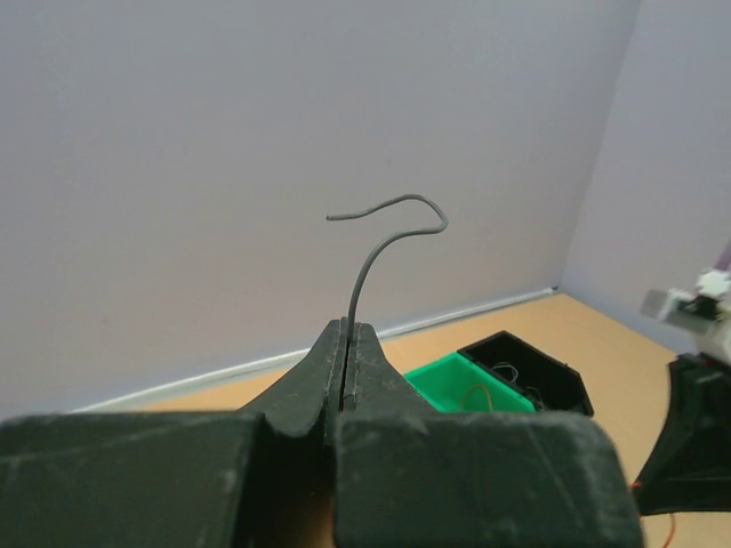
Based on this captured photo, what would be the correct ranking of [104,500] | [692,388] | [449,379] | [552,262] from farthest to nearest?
1. [552,262]
2. [449,379]
3. [692,388]
4. [104,500]

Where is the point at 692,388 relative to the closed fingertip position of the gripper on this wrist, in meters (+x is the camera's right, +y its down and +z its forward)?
(0.244, 0.063, 0.175)

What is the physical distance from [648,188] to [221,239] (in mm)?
824

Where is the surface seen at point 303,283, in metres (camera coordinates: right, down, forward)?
(-0.108, 0.005, 0.737)

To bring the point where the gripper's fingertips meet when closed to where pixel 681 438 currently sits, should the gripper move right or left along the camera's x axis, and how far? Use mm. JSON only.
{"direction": "right", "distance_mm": 240}

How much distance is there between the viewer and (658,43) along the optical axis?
82.9 cm

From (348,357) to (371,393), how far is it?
2.2cm

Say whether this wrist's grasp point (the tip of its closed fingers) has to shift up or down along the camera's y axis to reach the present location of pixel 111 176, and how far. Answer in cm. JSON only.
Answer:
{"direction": "up", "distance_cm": 14.2}

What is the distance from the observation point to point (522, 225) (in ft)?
3.105

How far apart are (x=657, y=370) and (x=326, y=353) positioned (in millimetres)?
896

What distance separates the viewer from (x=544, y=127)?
85.4 cm

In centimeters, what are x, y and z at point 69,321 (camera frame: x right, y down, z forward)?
(-39.4, 5.4, 58.1)

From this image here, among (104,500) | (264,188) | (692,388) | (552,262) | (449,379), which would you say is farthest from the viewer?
(552,262)

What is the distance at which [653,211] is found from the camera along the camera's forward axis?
0.890m

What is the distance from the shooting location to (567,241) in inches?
41.41

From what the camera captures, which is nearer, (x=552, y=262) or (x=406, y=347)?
(x=406, y=347)

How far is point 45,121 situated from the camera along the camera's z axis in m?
0.480

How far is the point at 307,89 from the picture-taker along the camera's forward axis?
1.981 feet

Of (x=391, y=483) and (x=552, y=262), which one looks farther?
(x=552, y=262)

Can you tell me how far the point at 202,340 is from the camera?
690 mm

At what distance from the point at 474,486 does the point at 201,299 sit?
679mm

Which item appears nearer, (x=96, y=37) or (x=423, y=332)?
(x=96, y=37)

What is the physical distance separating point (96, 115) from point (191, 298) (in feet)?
0.871

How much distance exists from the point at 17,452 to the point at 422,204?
0.779 meters

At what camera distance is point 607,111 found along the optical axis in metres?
0.923

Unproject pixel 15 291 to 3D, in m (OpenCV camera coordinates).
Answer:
(-0.429, 0.014, 0.536)

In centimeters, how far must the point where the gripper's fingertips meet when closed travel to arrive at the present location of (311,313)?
62.9
